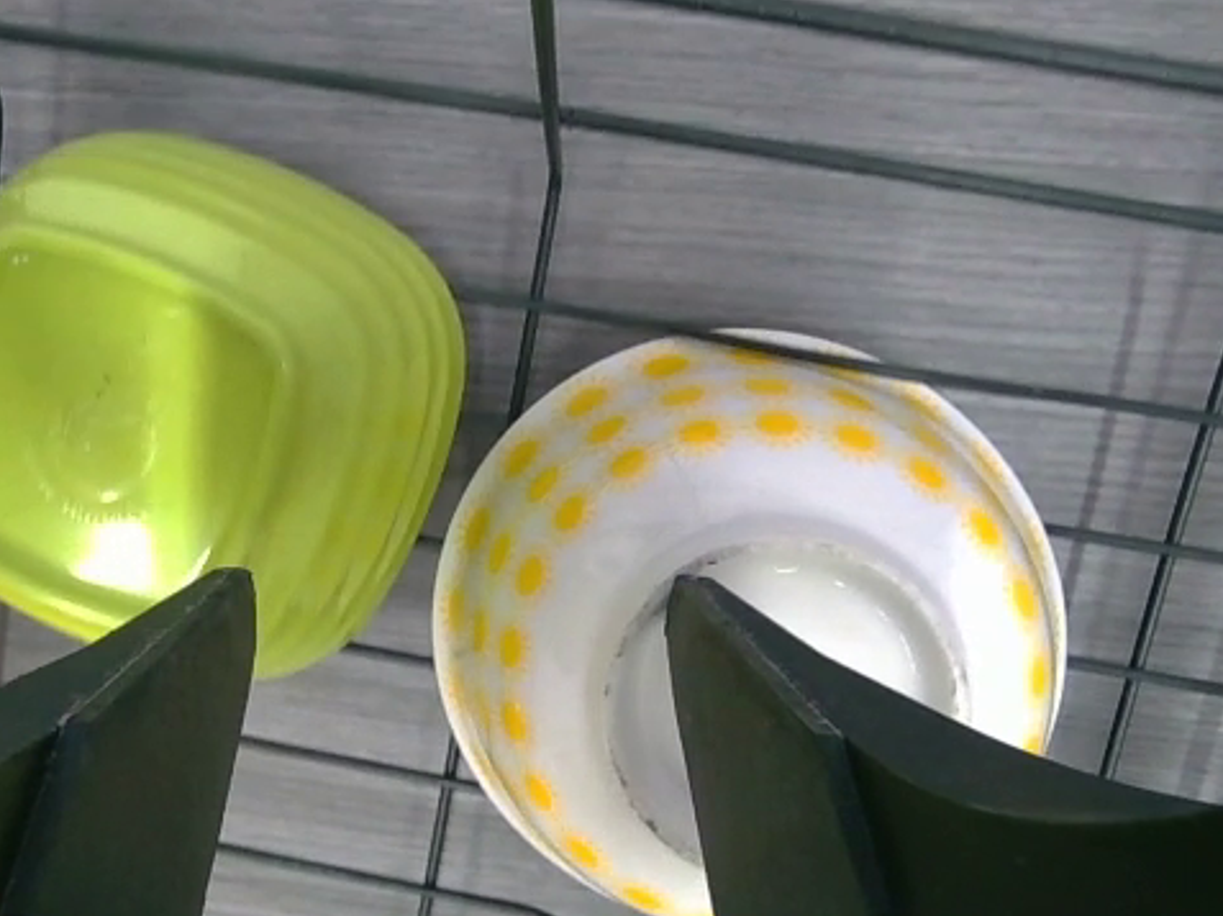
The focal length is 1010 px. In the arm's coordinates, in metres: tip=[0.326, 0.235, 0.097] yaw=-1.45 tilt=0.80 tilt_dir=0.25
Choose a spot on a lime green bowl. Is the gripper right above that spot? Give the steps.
Lime green bowl: pixel (193, 368)
Spot straight below the gripper: (478, 570)
Offset right in the image ≈ -0.043 m
Offset up in the image ≈ 0.034 m
Image right, in the arm's axes = (cos(yaw), sin(yaw)) = (cos(-1.45), sin(-1.45)) = (0.121, -0.993)
Image up, in the arm's axes = (-sin(yaw), cos(yaw)) = (0.993, 0.121)
Move = offset right * image right + offset up * image up = -0.043 * (0.121, -0.993) + 0.034 * (0.993, 0.121) = (0.029, 0.047) m
New position = tip + move = (0.326, 0.235) + (0.029, 0.047) = (0.355, 0.282) m
Length of the move = sqrt(0.029^2 + 0.047^2) = 0.055 m
Lined up (within 0.02 m)? 0.055 >= 0.02, so no
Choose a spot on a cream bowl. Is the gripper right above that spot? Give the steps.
Cream bowl: pixel (824, 488)
Spot straight below the gripper: (478, 570)
Offset right in the image ≈ 0.056 m
Offset up in the image ≈ 0.017 m
Image right, in the arm's axes = (cos(yaw), sin(yaw)) = (cos(-1.45), sin(-1.45)) = (0.121, -0.993)
Image up, in the arm's axes = (-sin(yaw), cos(yaw)) = (0.993, 0.121)
Move = offset right * image right + offset up * image up = 0.056 * (0.121, -0.993) + 0.017 * (0.993, 0.121) = (0.024, -0.054) m
New position = tip + move = (0.326, 0.235) + (0.024, -0.054) = (0.350, 0.181) m
Length of the move = sqrt(0.024^2 + (-0.054)^2) = 0.059 m
Lined up (within 0.02 m)? 0.059 >= 0.02, so no
